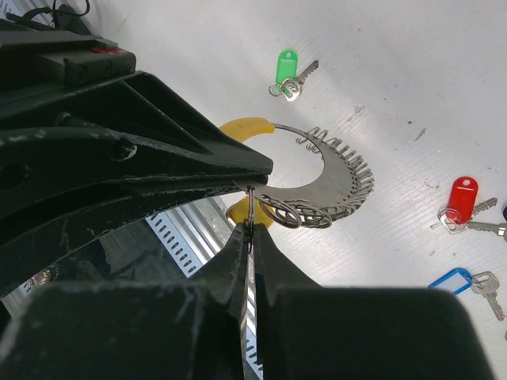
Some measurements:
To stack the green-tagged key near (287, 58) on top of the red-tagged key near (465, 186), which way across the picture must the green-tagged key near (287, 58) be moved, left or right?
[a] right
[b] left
a
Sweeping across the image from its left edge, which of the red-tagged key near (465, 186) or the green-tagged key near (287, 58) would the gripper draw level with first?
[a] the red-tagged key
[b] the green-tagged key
b
